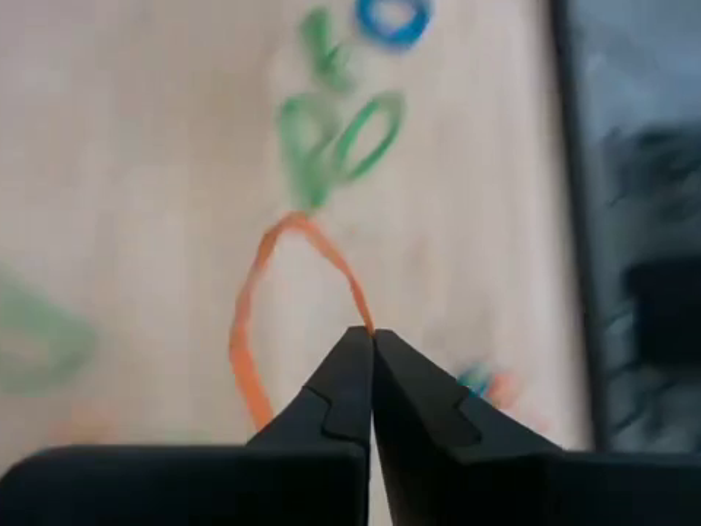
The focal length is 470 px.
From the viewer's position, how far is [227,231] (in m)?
0.244

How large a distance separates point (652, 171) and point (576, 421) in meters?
2.675

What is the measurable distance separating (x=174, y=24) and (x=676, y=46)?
3.436 metres

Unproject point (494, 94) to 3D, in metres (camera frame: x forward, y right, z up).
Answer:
(0.402, 0.120, 0.142)

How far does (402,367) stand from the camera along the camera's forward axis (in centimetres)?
8.5

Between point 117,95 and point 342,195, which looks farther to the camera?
point 342,195

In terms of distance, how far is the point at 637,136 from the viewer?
2.583m

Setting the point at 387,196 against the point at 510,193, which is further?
the point at 510,193

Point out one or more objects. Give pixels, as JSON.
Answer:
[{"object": "orange rubber band", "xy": [285, 316]}]

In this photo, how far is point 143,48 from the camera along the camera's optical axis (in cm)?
23.0

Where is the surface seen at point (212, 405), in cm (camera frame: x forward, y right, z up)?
(22.8, -6.8, -7.0)

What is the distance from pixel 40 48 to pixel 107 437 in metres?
0.174

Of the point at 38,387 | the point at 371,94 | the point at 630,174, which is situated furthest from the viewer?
the point at 630,174

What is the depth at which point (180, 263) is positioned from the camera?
0.228 m

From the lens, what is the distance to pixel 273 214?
26.2 cm

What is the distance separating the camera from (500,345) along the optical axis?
36.2cm

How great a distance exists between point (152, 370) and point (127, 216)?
0.237 ft

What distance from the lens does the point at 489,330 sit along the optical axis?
35.8 cm
